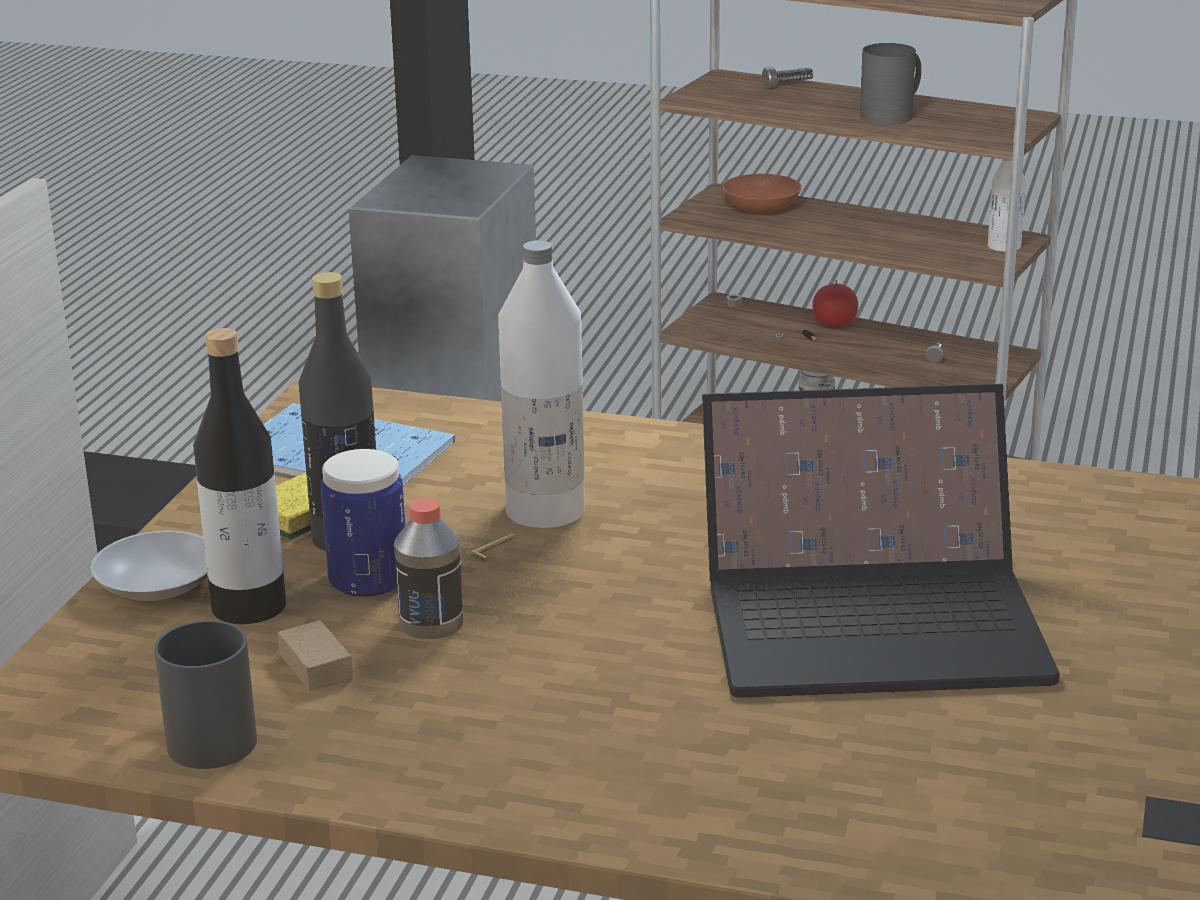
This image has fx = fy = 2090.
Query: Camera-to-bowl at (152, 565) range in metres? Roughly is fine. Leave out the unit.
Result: 2.2
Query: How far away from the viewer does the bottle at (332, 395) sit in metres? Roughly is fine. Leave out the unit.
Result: 2.2
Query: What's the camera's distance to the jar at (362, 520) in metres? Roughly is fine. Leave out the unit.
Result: 2.1
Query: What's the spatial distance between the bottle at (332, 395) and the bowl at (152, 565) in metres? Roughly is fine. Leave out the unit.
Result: 0.3
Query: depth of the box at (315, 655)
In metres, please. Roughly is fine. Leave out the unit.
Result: 2.0
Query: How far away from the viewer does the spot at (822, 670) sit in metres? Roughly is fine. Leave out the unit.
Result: 2.0
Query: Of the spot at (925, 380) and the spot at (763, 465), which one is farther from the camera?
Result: spot at (925, 380)
